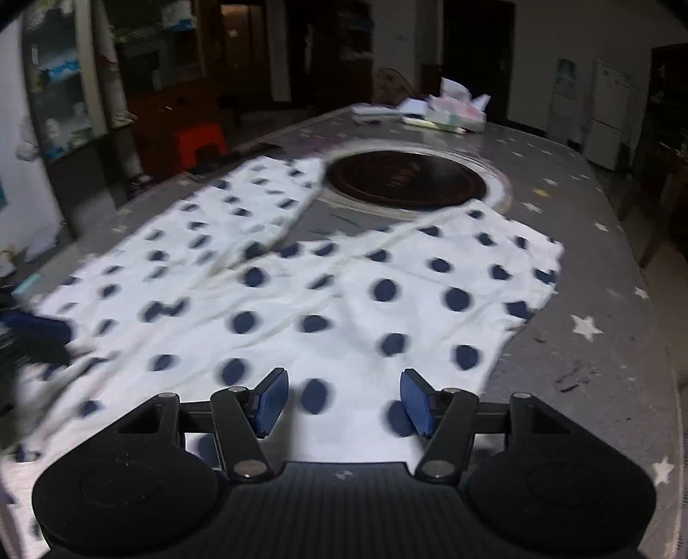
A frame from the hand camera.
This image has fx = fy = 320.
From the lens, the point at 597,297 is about 227 mm away.
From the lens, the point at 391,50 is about 3125 mm away.
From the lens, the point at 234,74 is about 3620 mm away.
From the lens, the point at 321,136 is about 586 mm away.
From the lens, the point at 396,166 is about 452 mm away.
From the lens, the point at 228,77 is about 3556 mm away.
